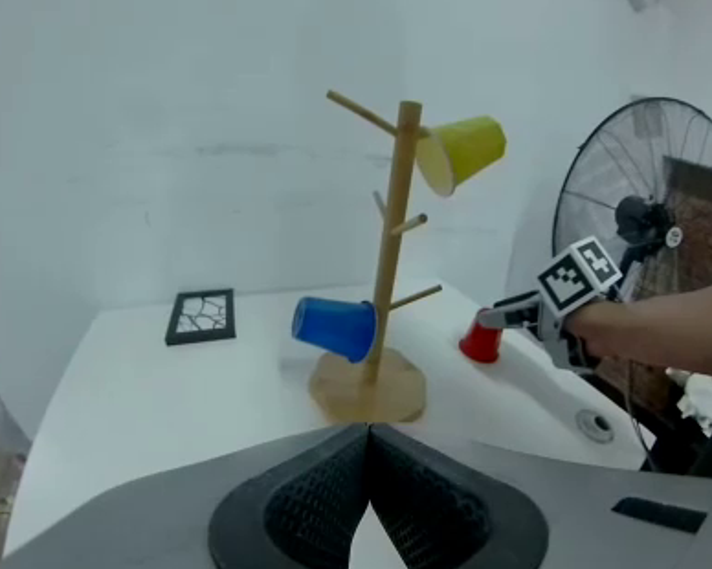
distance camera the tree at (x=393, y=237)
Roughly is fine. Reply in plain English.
About 27 centimetres from the camera.
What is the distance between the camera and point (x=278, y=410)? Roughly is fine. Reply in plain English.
Looks like 32 centimetres.
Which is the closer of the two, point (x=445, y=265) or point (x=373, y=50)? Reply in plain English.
Point (x=373, y=50) is in front.
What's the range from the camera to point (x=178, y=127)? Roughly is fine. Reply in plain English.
The depth is 39 centimetres.
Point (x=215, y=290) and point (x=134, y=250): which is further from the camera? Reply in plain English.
Point (x=215, y=290) is the farther one.
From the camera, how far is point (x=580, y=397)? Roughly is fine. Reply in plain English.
It's roughly 36 centimetres from the lens.
